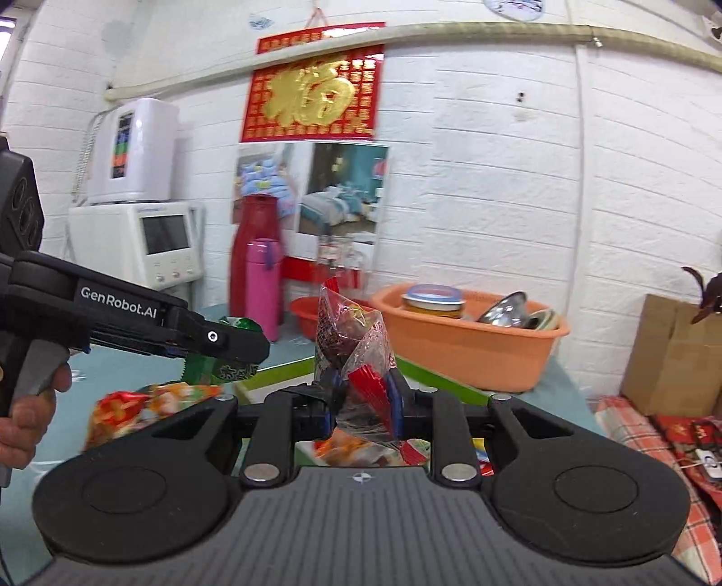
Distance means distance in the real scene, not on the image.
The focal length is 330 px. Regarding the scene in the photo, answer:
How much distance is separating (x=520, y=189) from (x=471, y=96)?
235 millimetres

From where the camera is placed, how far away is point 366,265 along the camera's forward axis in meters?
0.73

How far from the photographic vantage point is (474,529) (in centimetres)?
4.1

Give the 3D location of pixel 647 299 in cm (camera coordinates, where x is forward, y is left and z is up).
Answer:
(57.5, -66.1, -1.6)

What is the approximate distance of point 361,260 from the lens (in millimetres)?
718

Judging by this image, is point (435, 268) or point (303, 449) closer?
point (303, 449)

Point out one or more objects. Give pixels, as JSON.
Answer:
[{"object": "red strip", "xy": [350, 338]}, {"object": "green packet", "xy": [212, 368]}]

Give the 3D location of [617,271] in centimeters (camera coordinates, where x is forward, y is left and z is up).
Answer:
(60.0, -57.6, 4.8)

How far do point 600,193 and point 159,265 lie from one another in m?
1.05

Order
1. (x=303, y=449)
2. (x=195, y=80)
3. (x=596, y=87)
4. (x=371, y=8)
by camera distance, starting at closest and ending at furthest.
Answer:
(x=303, y=449) < (x=596, y=87) < (x=371, y=8) < (x=195, y=80)

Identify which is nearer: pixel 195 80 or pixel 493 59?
pixel 493 59

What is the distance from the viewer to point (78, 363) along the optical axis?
0.41m

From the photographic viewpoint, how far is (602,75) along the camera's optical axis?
0.51 meters

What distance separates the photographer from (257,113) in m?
0.76

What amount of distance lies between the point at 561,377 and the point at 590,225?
334 millimetres

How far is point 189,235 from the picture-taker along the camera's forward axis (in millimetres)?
838

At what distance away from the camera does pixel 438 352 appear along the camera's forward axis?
49.1cm

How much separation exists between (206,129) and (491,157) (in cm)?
76.4
